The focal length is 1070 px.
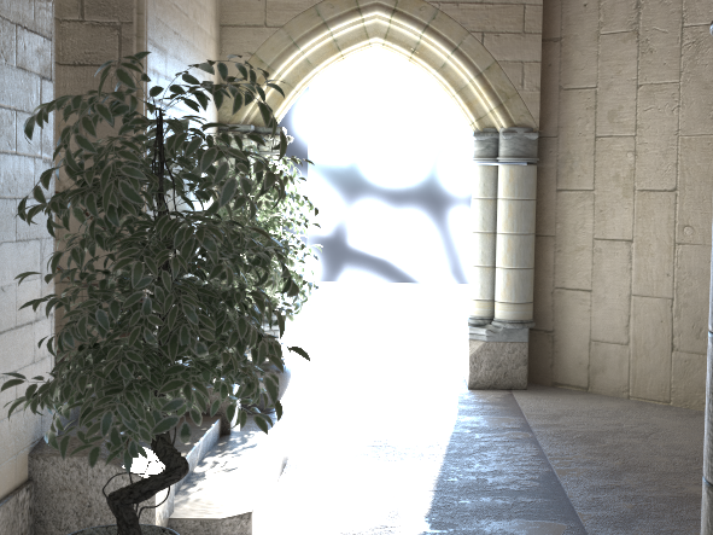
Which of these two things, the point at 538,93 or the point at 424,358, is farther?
the point at 424,358

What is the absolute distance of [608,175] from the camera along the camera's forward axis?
693 cm

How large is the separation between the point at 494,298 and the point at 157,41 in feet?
9.92

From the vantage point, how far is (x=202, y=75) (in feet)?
21.5

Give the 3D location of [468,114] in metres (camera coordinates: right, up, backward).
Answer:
(0.77, 1.05, -7.28)

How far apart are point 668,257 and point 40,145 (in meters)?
4.21

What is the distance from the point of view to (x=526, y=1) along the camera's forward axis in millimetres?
7027

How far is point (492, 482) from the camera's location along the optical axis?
477cm

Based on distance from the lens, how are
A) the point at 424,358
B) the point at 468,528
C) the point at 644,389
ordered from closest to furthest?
the point at 468,528 < the point at 644,389 < the point at 424,358

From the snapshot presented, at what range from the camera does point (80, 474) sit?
3635mm

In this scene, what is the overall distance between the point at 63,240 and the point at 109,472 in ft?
6.02

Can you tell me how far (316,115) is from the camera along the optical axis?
899 cm

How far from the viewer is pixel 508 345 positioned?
7142 mm

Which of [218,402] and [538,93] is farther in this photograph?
[538,93]

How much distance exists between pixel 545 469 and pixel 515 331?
2.19 meters

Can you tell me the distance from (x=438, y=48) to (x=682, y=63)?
161 centimetres

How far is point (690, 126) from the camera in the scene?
6.47m

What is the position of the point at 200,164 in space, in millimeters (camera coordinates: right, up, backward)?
(-376, 249, -2642)

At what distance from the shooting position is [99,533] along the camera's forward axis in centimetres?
300

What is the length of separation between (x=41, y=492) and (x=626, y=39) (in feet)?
15.6

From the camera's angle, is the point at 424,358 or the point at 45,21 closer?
the point at 45,21

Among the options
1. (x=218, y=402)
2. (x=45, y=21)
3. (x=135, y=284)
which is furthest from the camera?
(x=45, y=21)

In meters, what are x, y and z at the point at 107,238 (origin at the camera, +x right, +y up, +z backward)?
(-0.67, 0.08, -2.95)
